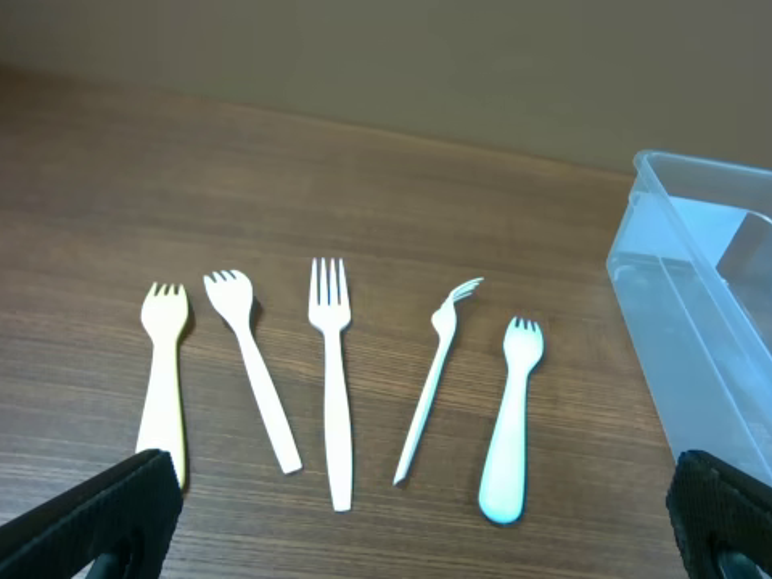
- offset from gripper axis to the glossy white plastic fork located at (500, 492): 37 mm to the right, 132 mm down
- the glossy white plastic fork located at (500, 492) depth estimate: 259 mm
